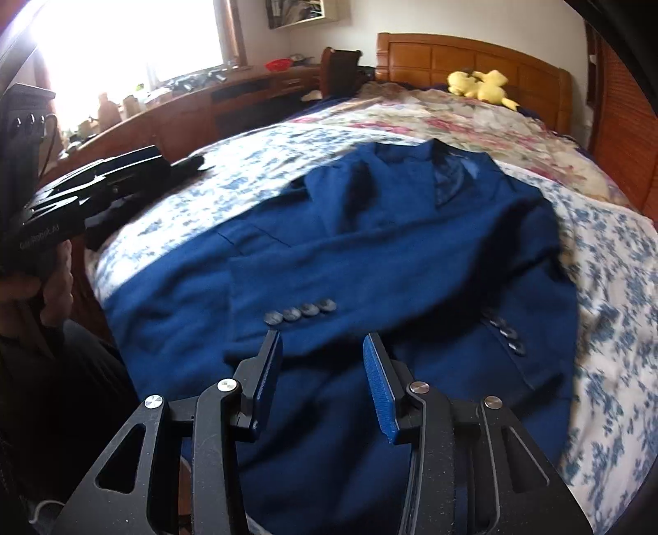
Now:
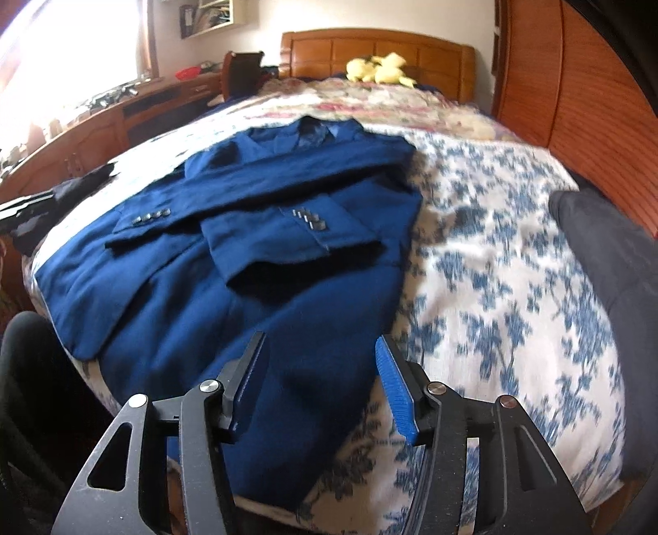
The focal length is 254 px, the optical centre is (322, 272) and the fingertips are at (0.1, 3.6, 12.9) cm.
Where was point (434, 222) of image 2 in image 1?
[582, 325]
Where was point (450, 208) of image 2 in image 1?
[593, 305]
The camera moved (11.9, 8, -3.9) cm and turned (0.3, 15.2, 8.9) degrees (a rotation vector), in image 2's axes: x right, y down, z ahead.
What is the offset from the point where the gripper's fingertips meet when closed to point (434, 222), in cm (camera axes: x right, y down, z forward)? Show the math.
Match in image 1: (582, 325)
Lens distortion: too large to triangulate
Depth by eye ≈ 28.4 cm
Right of the camera ≈ 13.8 cm
Down from the camera ≈ -6.1 cm
From the fingertips = (right, down, depth) - fingertips = (13.8, -6.1, 28.4) - (0.1, 3.6, 12.9) = (13.7, -9.7, 15.5) cm
Is that point where the fingertips would close? no
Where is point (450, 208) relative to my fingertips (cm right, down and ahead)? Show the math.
Match in image 1: (593, 305)
Lens distortion: too large to triangulate
Depth by eye ≈ 29.1 cm
Right of the camera ≈ 16.7 cm
Down from the camera ≈ -8.3 cm
From the fingertips = (right, down, depth) - fingertips = (16.7, -8.3, 29.1) - (0.1, 3.6, 12.9) = (16.6, -11.9, 16.2) cm
Is that point where the fingertips would close? no
